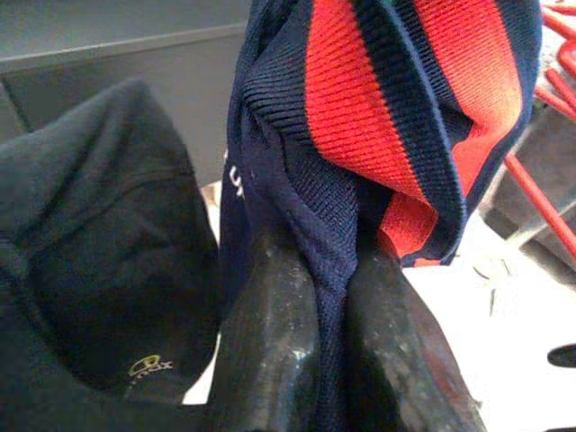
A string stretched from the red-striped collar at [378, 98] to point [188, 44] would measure 48.3 cm.
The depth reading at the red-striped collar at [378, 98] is 5.9 cm.
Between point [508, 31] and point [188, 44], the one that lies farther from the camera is point [188, 44].
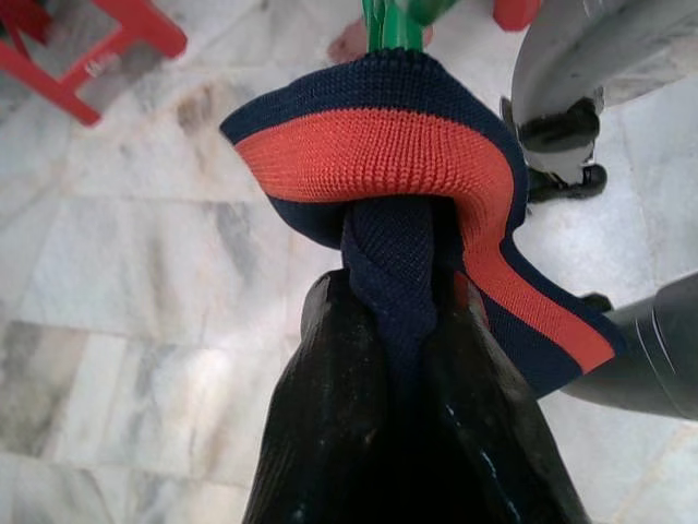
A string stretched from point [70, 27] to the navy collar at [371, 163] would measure 136.7 cm.
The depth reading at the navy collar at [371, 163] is 6.5 cm.
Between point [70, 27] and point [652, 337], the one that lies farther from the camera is point [70, 27].
